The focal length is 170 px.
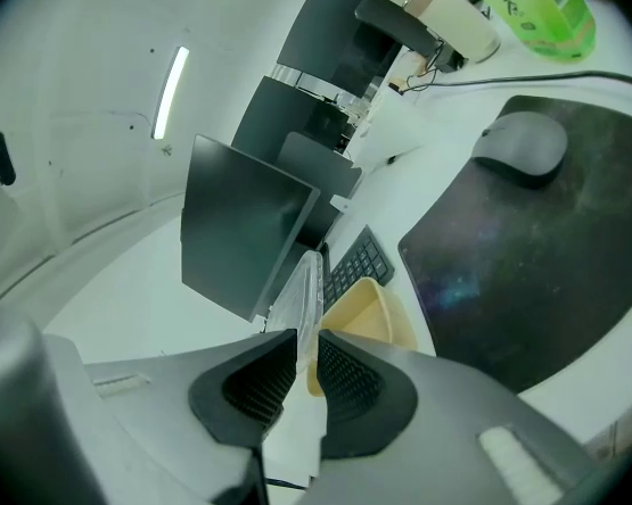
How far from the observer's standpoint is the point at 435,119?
22.1 cm

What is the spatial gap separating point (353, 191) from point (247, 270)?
376 millimetres

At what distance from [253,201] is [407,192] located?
0.296 meters

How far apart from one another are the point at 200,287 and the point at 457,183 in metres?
0.694

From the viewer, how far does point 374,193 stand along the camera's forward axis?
1.185 ft

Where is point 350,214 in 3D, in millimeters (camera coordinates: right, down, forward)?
(93, -103, 455)

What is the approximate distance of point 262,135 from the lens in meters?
0.502

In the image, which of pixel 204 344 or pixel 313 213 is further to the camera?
pixel 204 344

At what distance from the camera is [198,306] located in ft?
4.814

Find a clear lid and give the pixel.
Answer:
(306, 295)

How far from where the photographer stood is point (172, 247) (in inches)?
70.98

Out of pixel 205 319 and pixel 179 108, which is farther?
pixel 179 108

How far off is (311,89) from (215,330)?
3813 millimetres

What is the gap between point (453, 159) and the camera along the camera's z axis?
0.170 metres

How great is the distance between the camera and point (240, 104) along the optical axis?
78.97 inches

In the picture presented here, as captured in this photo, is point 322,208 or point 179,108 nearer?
point 322,208

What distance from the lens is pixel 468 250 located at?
12.5 centimetres

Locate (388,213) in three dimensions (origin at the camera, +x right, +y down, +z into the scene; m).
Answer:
(0.125, -0.067, 0.279)
